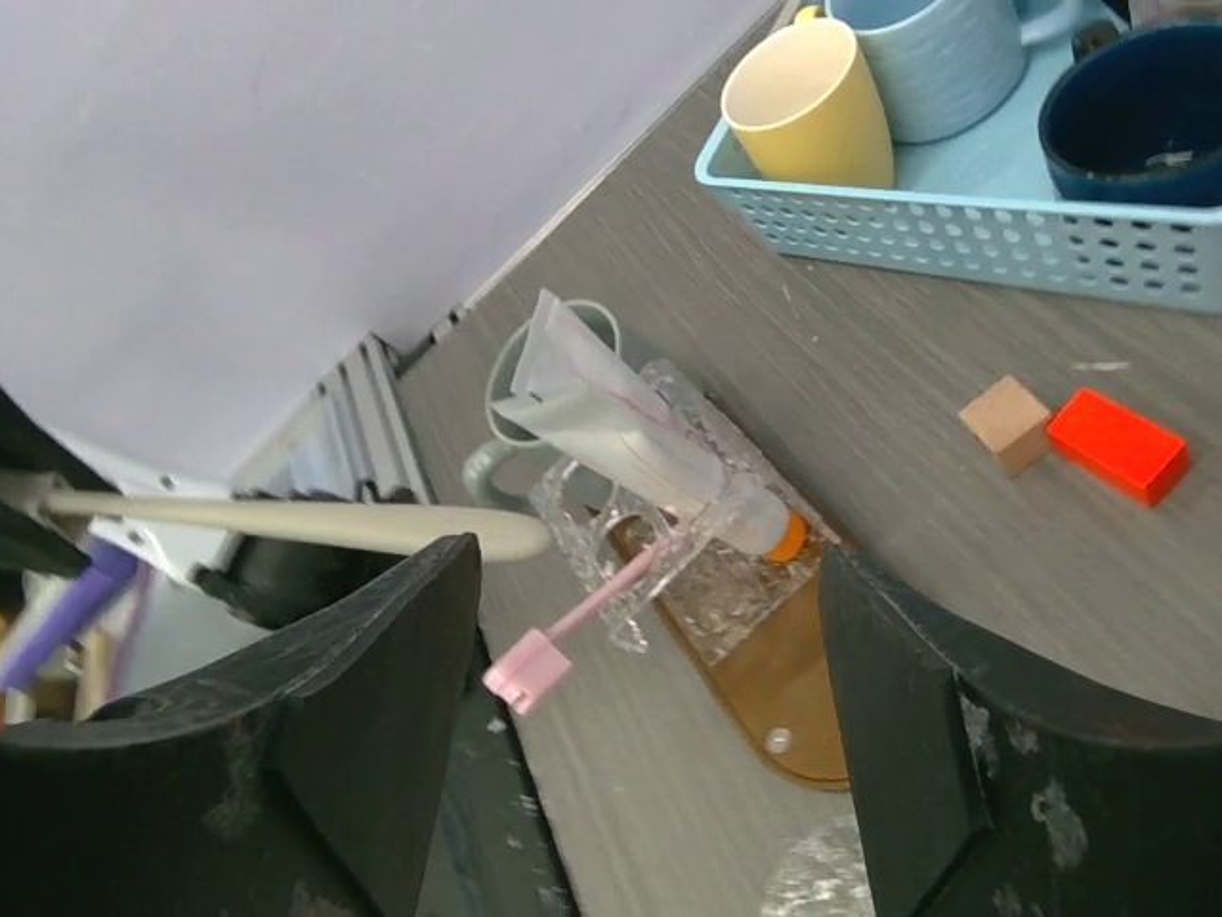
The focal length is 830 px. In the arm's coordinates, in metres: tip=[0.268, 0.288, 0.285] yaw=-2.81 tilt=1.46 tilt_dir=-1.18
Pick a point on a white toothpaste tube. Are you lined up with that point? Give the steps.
White toothpaste tube: pixel (648, 449)
Going straight down, the gripper lands at: (987, 797)
Gap right in the image ≈ -0.071 m
Gap up in the image ≈ 0.110 m
Image right, in the arm's axes = (cos(yaw), sin(yaw)) = (cos(-2.81), sin(-2.81)) = (-0.946, -0.326)
Image up, in the arm's axes = (-sin(yaw), cos(yaw)) = (0.326, -0.946)
Move = gap right · image right + gap up · image up = -0.071 · (-0.946, -0.326) + 0.110 · (0.326, -0.946) = (0.103, -0.081) m
New position = tip + move = (0.268, 0.288) + (0.103, -0.081) = (0.371, 0.207) m
Length of the move = √(0.103² + (-0.081)²) = 0.131 m
Lined up (within 0.02 m)? 0.131 ≥ 0.02, so no
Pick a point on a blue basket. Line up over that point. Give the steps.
Blue basket: pixel (1030, 239)
Going straight down, the gripper lands at: (987, 797)
Gap right in the image ≈ 0.082 m
Gap up in the image ≈ 0.228 m
Image right, in the arm's axes = (cos(yaw), sin(yaw)) = (cos(-2.81), sin(-2.81)) = (-0.946, -0.326)
Image up, in the arm's axes = (-sin(yaw), cos(yaw)) = (0.326, -0.946)
Move = gap right · image right + gap up · image up = 0.082 · (-0.946, -0.326) + 0.228 · (0.326, -0.946) = (-0.003, -0.242) m
New position = tip + move = (0.268, 0.288) + (-0.003, -0.242) = (0.265, 0.046) m
Length of the move = √((-0.003)² + (-0.242)²) = 0.242 m
Lined up before moving (within 0.02 m)? 0.242 ≥ 0.02, so no
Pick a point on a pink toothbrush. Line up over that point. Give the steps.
Pink toothbrush: pixel (600, 602)
Going straight down, the gripper lands at: (987, 797)
Gap right in the image ≈ -0.119 m
Gap up in the image ≈ 0.072 m
Image right, in the arm's axes = (cos(yaw), sin(yaw)) = (cos(-2.81), sin(-2.81)) = (-0.946, -0.326)
Image up, in the arm's axes = (-sin(yaw), cos(yaw)) = (0.326, -0.946)
Move = gap right · image right + gap up · image up = -0.119 · (-0.946, -0.326) + 0.072 · (0.326, -0.946) = (0.136, -0.029) m
New position = tip + move = (0.268, 0.288) + (0.136, -0.029) = (0.404, 0.259) m
Length of the move = √(0.136² + (-0.029)²) = 0.139 m
Lined up before moving (within 0.02 m)? 0.139 ≥ 0.02, so no
